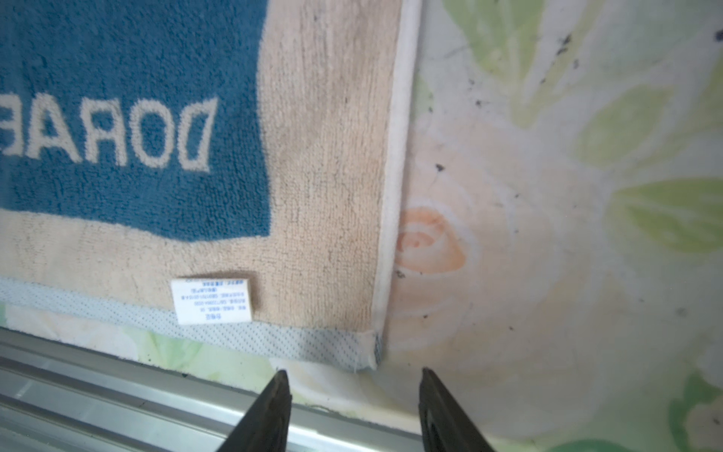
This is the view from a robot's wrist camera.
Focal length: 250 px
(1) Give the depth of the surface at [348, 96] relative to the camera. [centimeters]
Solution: 8.9 centimeters.
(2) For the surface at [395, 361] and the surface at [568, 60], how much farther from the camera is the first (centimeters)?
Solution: 3.0 centimeters.
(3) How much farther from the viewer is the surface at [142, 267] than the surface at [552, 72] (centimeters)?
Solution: 4.5 centimeters.
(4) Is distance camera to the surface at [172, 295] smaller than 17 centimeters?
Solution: Yes.
